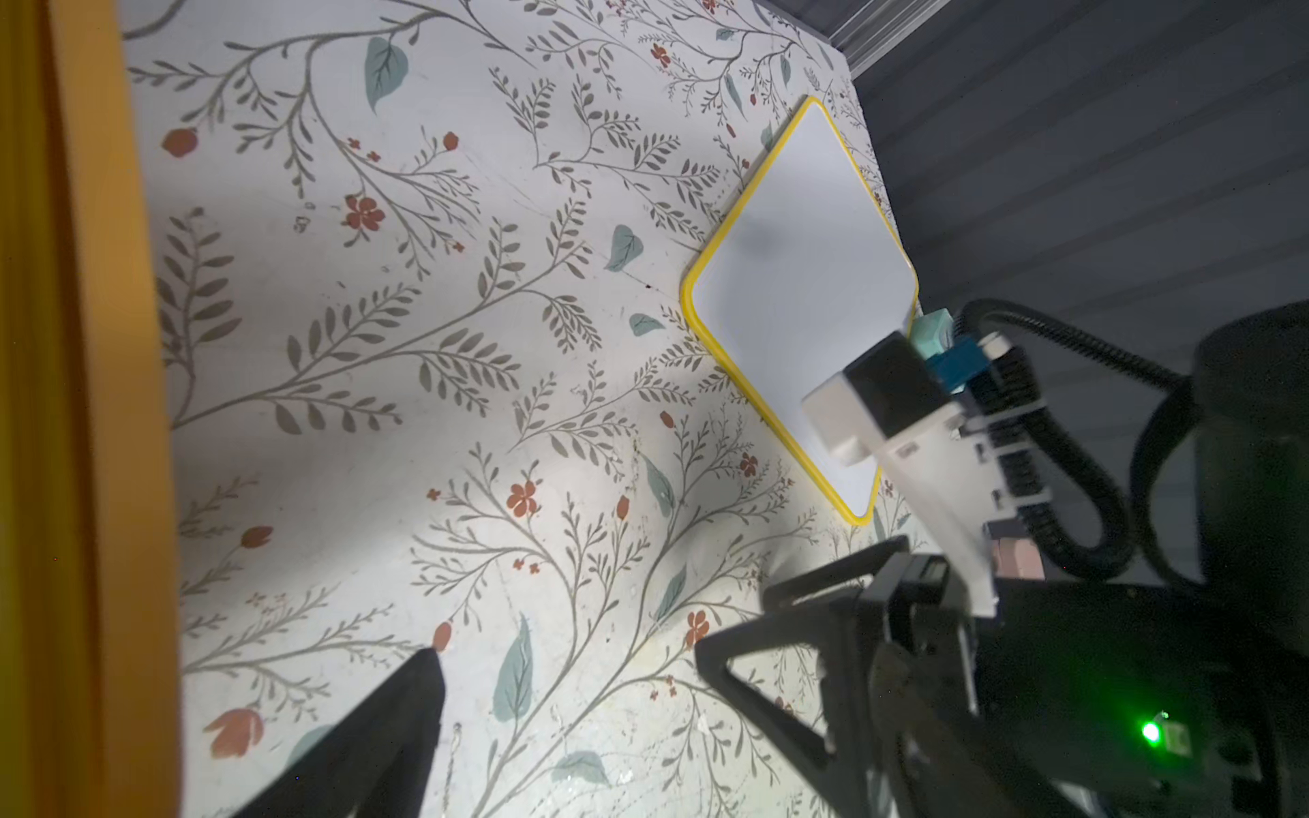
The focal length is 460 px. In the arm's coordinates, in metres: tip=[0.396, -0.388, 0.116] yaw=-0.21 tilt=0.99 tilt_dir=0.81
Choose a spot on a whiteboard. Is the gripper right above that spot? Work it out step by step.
Whiteboard: pixel (802, 282)
Where the gripper would land: (490, 628)
Error right in the image: about 0.206 m
Error up in the image: about 0.210 m
Image right, in the arm's axes = (cos(yaw), sin(yaw)) = (cos(-0.21), sin(-0.21)) = (0.978, -0.208)
Image up, in the arm's axes = (-sin(yaw), cos(yaw)) = (0.208, 0.978)
Move = error right * image right + error up * image up = 0.206 * (0.978, -0.208) + 0.210 * (0.208, 0.978) = (0.245, 0.163) m
Target = tip + move = (0.396, -0.388) + (0.245, 0.163) = (0.641, -0.225) m
Distance to move = sqrt(0.245^2 + 0.163^2) = 0.294 m
Lined up (within 0.02 m)? 0.294 >= 0.02, so no
